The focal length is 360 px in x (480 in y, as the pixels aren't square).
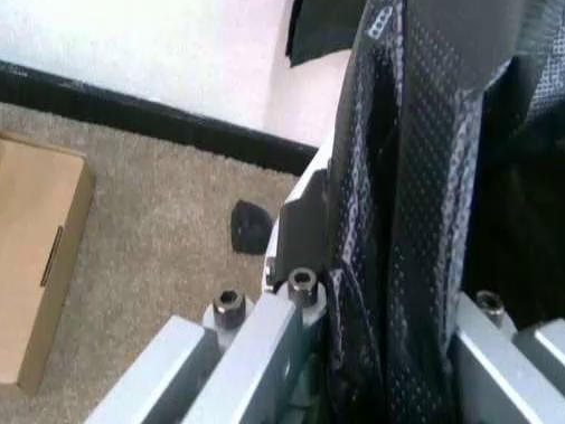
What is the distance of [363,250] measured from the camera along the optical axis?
0.268 ft

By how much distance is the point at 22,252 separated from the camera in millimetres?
342

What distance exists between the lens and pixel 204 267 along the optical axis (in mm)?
465

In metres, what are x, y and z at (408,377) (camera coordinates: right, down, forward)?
(0.028, 0.027, 0.078)

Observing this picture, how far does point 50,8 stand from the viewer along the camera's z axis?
38.1cm

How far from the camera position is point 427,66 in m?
0.071

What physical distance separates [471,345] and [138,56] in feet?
1.420

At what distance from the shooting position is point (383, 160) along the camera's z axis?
0.080 metres

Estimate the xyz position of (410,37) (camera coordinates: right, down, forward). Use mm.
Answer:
(27, -27, 73)

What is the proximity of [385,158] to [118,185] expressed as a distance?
0.456 meters

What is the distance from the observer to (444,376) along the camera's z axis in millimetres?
75

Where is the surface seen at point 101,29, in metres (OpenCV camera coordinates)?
(-0.197, -0.149, 0.397)

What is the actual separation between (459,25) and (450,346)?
0.164 feet

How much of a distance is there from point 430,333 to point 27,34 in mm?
480

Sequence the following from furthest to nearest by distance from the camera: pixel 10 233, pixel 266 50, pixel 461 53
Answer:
1. pixel 266 50
2. pixel 10 233
3. pixel 461 53

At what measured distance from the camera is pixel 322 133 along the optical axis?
1.671 ft

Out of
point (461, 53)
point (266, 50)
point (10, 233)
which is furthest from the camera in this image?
point (266, 50)

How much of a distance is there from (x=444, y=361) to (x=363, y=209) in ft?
0.097

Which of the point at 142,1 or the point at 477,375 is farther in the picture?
the point at 142,1

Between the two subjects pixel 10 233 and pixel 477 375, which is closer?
pixel 477 375

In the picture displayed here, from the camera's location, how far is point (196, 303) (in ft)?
1.462

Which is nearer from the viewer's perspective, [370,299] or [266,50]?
[370,299]

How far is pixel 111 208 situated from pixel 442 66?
0.459 metres
